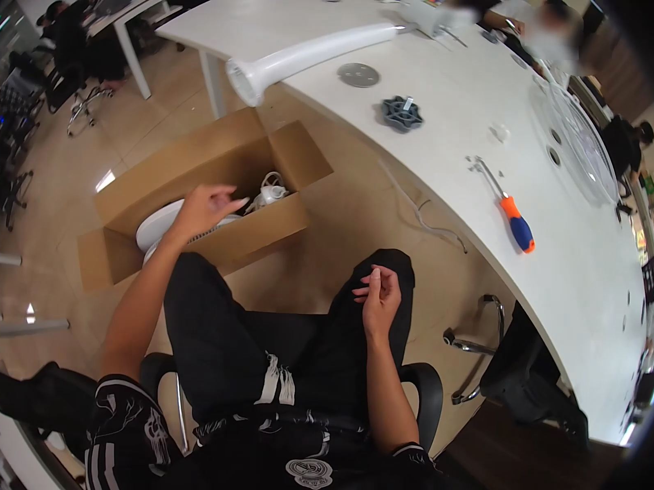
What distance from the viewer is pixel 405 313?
518mm

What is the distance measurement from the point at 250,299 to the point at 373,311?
786mm

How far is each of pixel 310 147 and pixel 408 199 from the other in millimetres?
696

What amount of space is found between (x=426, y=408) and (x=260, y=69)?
2.185 ft

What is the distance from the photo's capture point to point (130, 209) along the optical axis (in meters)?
0.58

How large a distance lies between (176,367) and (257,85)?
0.57 metres

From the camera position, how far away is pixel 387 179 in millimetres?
1173

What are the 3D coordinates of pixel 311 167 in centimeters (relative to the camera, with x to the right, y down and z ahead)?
(-3.6, -20.0, 62.4)

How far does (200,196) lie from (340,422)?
18.47 inches

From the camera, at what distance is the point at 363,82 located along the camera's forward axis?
1.337 ft

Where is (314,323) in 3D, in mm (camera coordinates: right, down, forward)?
(-27, 181, 560)

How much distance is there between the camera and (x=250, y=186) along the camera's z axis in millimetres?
728

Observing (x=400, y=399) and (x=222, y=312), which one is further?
(x=222, y=312)

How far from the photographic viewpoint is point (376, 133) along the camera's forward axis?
14.84 inches

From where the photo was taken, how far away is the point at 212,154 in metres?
0.60

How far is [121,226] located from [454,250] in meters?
1.42

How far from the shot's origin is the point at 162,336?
427 mm

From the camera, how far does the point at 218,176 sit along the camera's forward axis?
0.63m

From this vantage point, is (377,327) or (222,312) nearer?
(377,327)

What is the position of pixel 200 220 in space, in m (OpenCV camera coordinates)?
(-0.205, -0.041, 0.373)
